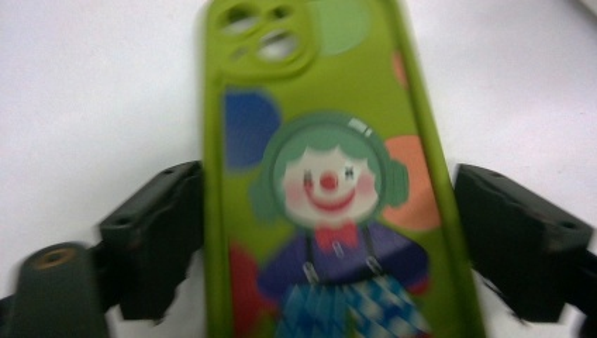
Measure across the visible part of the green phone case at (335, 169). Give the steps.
Actual size ≈ 6.8 cm
Edge pixels: (206, 169), (445, 169)
Apparent size = 445 - 206 = 239 px
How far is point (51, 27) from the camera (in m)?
0.121
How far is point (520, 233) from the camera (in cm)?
6.3
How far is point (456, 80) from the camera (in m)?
0.112
